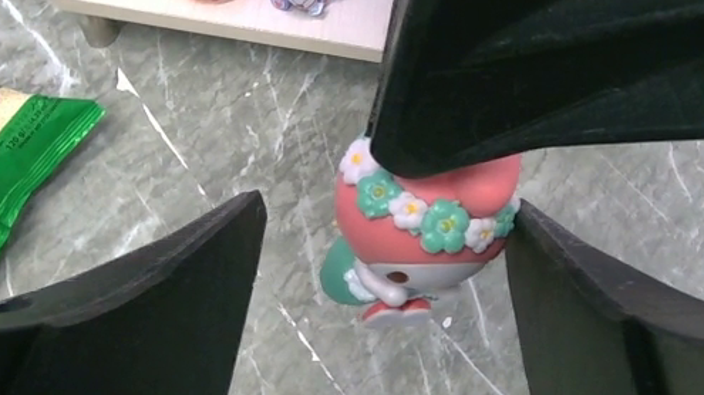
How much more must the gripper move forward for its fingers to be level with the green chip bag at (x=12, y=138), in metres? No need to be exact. 0.13
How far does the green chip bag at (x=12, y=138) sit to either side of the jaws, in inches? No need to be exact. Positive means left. 9
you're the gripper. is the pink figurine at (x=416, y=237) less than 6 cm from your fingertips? yes
